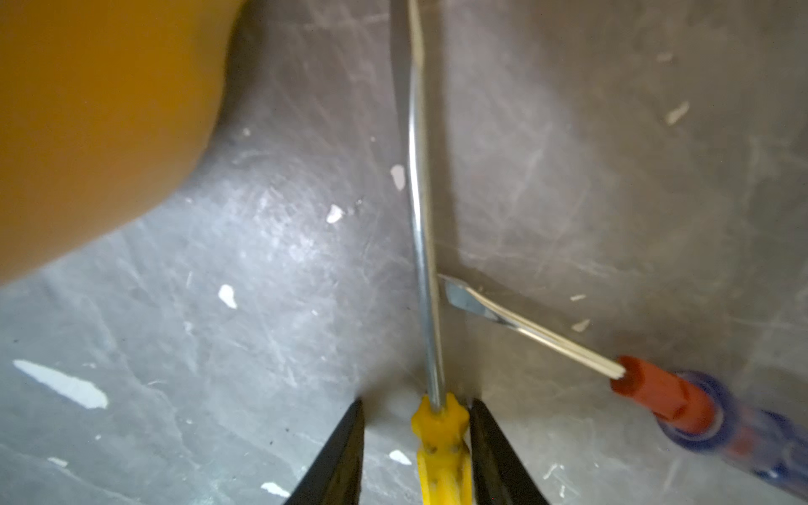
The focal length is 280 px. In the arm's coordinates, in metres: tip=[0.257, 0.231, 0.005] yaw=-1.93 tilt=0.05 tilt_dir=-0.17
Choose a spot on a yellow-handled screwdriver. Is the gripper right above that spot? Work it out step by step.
Yellow-handled screwdriver: pixel (441, 446)
Going straight down, the gripper lands at: (407, 414)
Error right in the image ≈ 0.010 m
Error up in the image ≈ 0.002 m
Image right, in the arm's axes = (cos(yaw), sin(yaw)) = (cos(-1.93), sin(-1.93)) = (-0.352, -0.936)
Image up, in the arm's axes = (-sin(yaw), cos(yaw)) = (0.936, -0.352)
Move = error right × image right + error up × image up = 0.010 × (-0.352, -0.936) + 0.002 × (0.936, -0.352) = (-0.002, -0.010) m
New position = tip + move = (0.257, 0.231) + (-0.002, -0.010) = (0.255, 0.221) m
Distance to move = √((-0.002)² + (-0.010)²) = 0.010 m
Lined up (within 0.02 m)? 0.010 < 0.02, so yes
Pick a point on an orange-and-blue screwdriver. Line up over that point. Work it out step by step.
Orange-and-blue screwdriver: pixel (664, 393)
Going straight down, the gripper lands at: (407, 414)
Error right in the image ≈ 0.066 m
Error up in the image ≈ 0.024 m
Image right, in the arm's axes = (cos(yaw), sin(yaw)) = (cos(-1.93), sin(-1.93)) = (-0.352, -0.936)
Image up, in the arm's axes = (-sin(yaw), cos(yaw)) = (0.936, -0.352)
Move = error right × image right + error up × image up = 0.066 × (-0.352, -0.936) + 0.024 × (0.936, -0.352) = (-0.001, -0.070) m
New position = tip + move = (0.257, 0.231) + (-0.001, -0.070) = (0.256, 0.161) m
Distance to move = √((-0.001)² + (-0.070)²) = 0.070 m
Lined up to begin with (within 0.02 m)? 0.070 ≥ 0.02, so no
